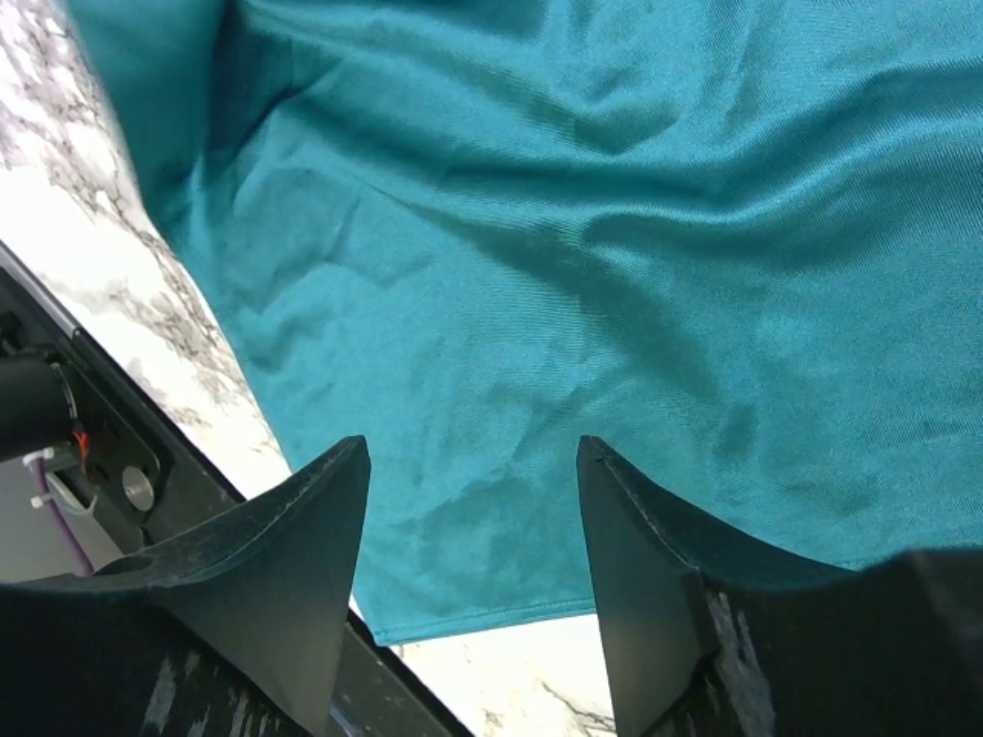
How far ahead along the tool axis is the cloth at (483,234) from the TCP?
105 mm

